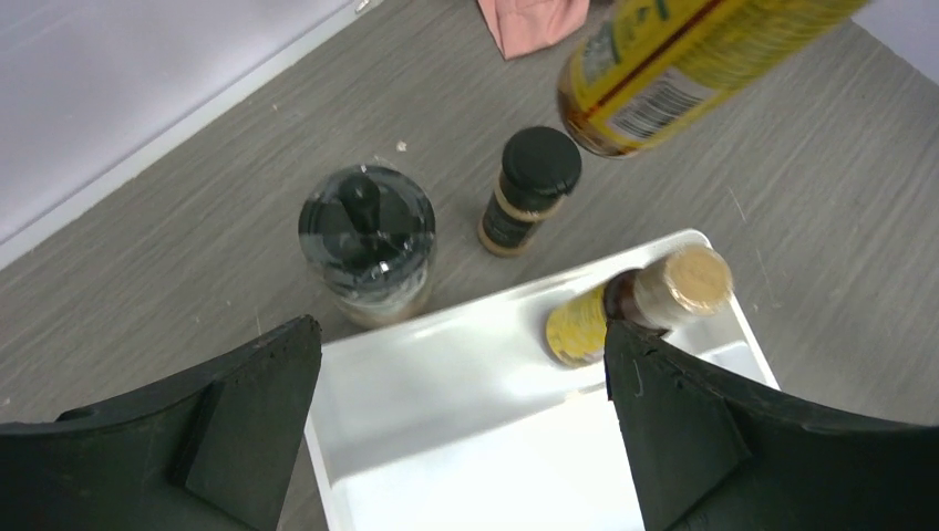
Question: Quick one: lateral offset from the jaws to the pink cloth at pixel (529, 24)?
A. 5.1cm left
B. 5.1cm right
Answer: B

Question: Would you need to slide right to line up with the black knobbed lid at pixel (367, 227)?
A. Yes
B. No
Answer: B

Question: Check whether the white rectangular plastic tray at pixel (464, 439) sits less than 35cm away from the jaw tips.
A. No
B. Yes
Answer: B

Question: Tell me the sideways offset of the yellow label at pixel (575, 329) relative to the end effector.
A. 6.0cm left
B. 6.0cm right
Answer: B

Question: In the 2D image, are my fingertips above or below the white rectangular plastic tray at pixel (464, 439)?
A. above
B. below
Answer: A

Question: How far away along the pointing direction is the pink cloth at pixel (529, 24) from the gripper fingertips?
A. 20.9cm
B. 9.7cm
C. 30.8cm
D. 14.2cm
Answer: C

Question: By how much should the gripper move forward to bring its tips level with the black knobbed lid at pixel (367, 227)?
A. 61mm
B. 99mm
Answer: A

